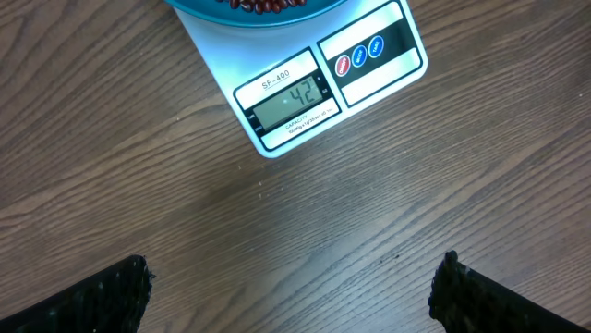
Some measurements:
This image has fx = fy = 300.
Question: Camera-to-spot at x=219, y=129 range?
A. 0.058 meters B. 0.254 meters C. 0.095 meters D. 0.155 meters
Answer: B.

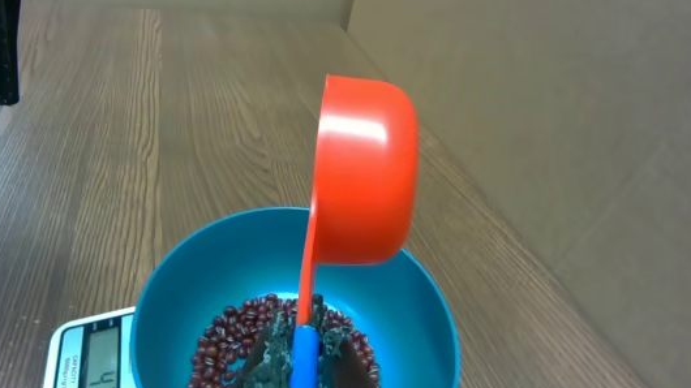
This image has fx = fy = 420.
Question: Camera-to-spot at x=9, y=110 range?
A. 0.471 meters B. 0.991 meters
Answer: A.

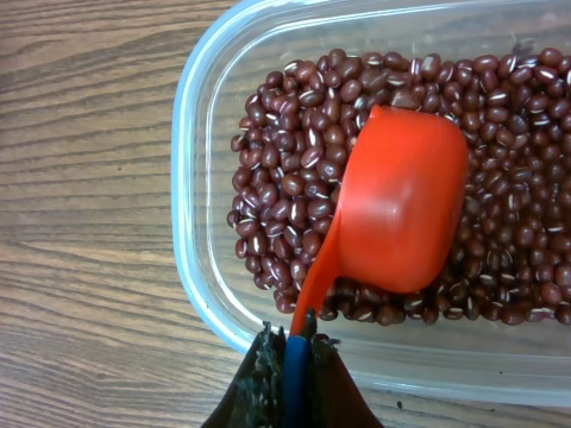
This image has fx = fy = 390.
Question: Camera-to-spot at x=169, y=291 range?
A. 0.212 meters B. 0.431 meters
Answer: A.

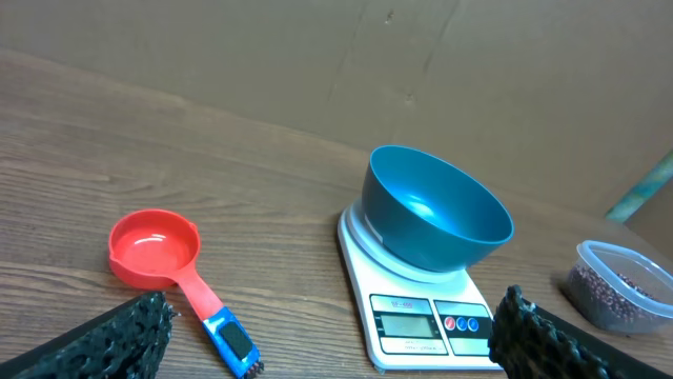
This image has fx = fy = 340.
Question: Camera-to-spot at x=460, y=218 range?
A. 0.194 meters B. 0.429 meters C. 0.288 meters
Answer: B.

